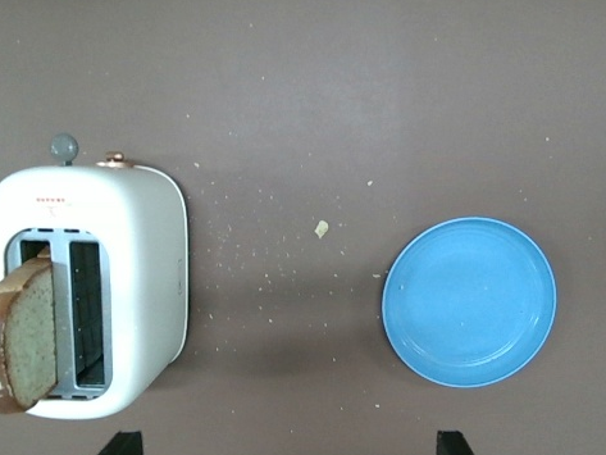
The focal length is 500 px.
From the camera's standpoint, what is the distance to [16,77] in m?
0.570

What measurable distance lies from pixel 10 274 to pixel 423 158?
0.417m

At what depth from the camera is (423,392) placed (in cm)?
58.7

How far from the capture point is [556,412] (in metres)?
0.583

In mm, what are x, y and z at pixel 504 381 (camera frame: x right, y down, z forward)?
(244, 186, 582)

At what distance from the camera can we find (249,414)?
598 millimetres

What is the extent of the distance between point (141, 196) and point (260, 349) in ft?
0.786

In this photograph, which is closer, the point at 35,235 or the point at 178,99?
the point at 35,235

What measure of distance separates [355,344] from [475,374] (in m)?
0.146

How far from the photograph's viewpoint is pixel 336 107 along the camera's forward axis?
55.9cm

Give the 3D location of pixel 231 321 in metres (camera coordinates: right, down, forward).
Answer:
(-0.085, 0.111, 0.587)

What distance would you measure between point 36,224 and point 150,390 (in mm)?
271

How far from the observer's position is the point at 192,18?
55.6 cm

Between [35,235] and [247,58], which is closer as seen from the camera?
[35,235]

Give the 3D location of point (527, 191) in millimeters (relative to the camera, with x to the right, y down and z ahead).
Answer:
(257, -41, 560)

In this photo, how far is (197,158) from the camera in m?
0.570

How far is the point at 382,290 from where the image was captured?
1.894 ft

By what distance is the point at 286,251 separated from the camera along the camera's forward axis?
1.893ft

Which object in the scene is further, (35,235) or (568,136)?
(568,136)

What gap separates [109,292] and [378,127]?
329 millimetres

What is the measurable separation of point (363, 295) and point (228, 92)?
0.275 meters
